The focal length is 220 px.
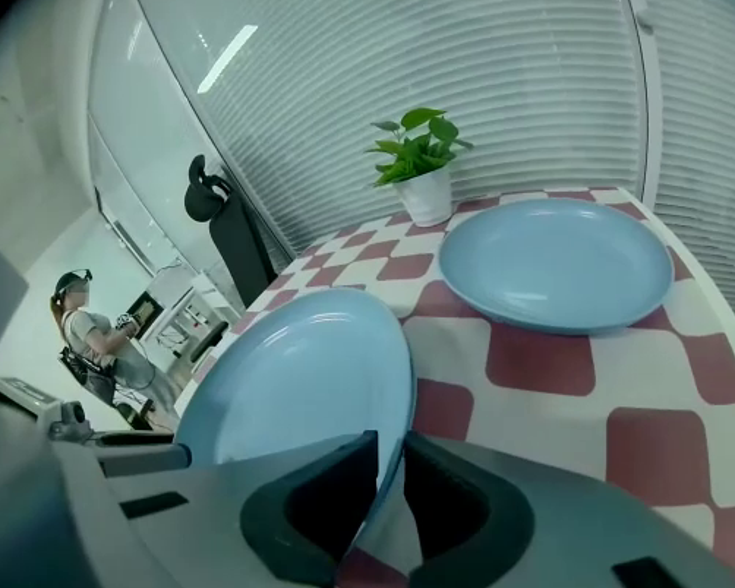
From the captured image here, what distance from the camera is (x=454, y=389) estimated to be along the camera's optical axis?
154mm

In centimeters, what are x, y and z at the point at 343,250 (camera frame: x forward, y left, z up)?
(51.2, 5.6, 10.0)

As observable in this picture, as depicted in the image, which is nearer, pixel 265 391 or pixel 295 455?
pixel 295 455

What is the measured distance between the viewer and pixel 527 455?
0.094 m

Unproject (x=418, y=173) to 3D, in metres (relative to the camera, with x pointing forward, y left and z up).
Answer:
(0.359, -0.084, 0.212)

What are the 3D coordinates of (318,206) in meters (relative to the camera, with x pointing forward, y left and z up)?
(0.690, 0.157, 0.278)

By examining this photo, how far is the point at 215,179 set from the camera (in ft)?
2.188

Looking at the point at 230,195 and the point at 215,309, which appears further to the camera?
the point at 215,309

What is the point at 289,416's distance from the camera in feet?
0.572

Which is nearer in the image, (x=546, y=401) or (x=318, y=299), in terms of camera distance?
(x=546, y=401)

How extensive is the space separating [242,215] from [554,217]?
68.6cm

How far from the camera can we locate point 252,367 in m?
0.228

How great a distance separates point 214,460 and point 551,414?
0.287 meters

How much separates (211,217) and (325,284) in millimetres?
697

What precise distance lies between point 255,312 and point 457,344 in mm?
445

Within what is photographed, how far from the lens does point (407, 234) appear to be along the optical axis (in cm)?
42.5

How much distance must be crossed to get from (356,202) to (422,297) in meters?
0.462

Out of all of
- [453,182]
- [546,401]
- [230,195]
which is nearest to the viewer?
[546,401]

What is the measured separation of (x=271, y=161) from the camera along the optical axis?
24.92 inches

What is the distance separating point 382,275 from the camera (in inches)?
13.44

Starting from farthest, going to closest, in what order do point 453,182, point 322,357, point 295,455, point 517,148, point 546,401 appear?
point 453,182 > point 517,148 > point 322,357 > point 295,455 > point 546,401

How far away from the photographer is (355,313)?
206mm

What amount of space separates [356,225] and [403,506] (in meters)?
0.623
